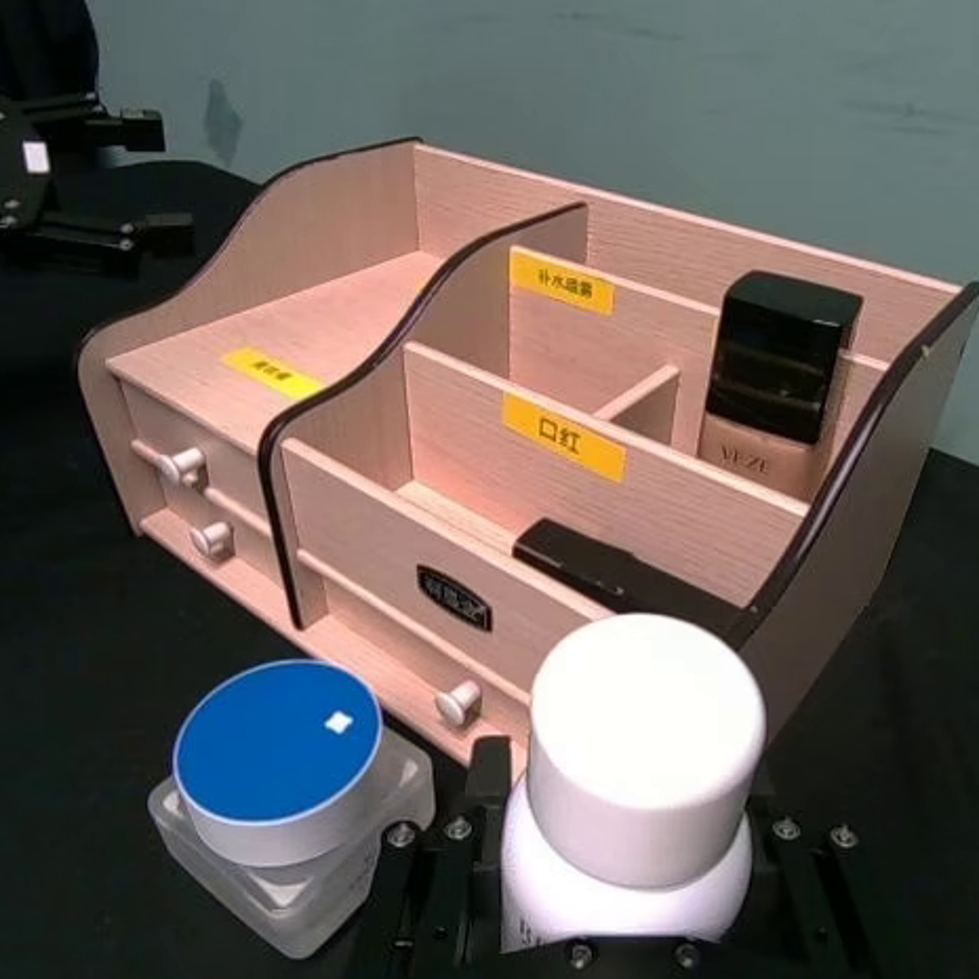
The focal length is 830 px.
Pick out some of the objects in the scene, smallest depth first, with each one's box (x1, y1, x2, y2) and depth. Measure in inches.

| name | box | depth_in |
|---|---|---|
| clear plastic box | [147, 728, 436, 958] | 8.2 |
| white jar with blue lid | [173, 659, 383, 867] | 8.3 |

